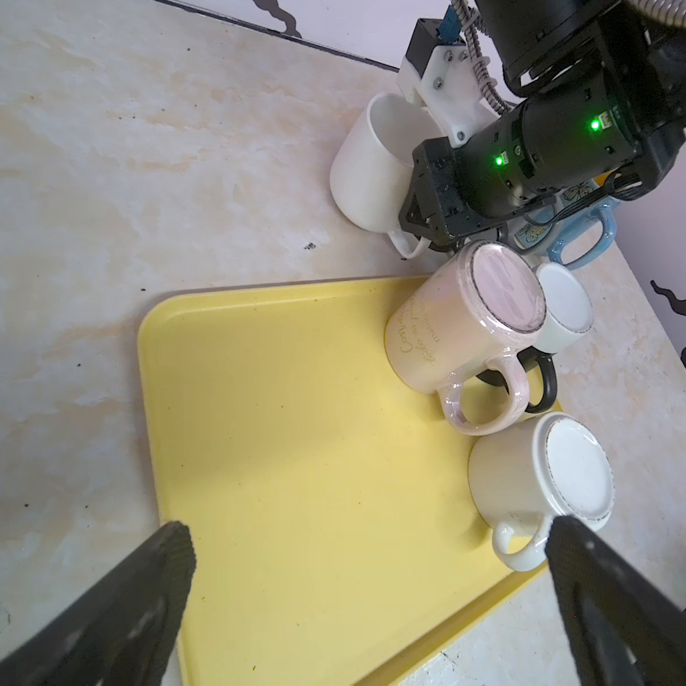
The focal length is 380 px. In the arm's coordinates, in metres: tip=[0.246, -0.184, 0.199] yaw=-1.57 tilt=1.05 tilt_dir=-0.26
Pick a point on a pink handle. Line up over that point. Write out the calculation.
Pink handle: pixel (505, 363)
Where the gripper would land: (243, 560)
Gap right in the picture ≈ 0.150 m
Gap up in the picture ≈ 0.113 m
Picture right, in the arm's axes = (cos(yaw), sin(yaw)) = (cos(-1.57), sin(-1.57)) = (0.001, -1.000)
Picture up, in the arm's axes = (-sin(yaw), cos(yaw)) = (1.000, 0.001)
Move = gap right * picture right + gap up * picture up = 0.150 * (0.001, -1.000) + 0.113 * (1.000, 0.001) = (0.113, -0.150) m
New position = tip + move = (0.246, -0.184) + (0.113, -0.150) = (0.359, -0.334) m
Distance to move = sqrt(0.113^2 + (-0.150)^2) = 0.188 m
Lined up before the move (within 0.02 m)? 0.188 >= 0.02, so no
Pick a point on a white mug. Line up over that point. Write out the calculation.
White mug: pixel (539, 467)
Where the gripper would land: (243, 560)
Gap right in the picture ≈ 0.190 m
Gap up in the picture ≈ 0.053 m
Picture right, in the arm's axes = (cos(yaw), sin(yaw)) = (cos(-1.57), sin(-1.57)) = (0.001, -1.000)
Picture up, in the arm's axes = (-sin(yaw), cos(yaw)) = (1.000, 0.001)
Move = gap right * picture right + gap up * picture up = 0.190 * (0.001, -1.000) + 0.053 * (1.000, 0.001) = (0.053, -0.190) m
New position = tip + move = (0.246, -0.184) + (0.053, -0.190) = (0.299, -0.374) m
Distance to move = sqrt(0.053^2 + (-0.190)^2) = 0.197 m
Lined up before the move (within 0.02 m)? 0.197 >= 0.02, so no
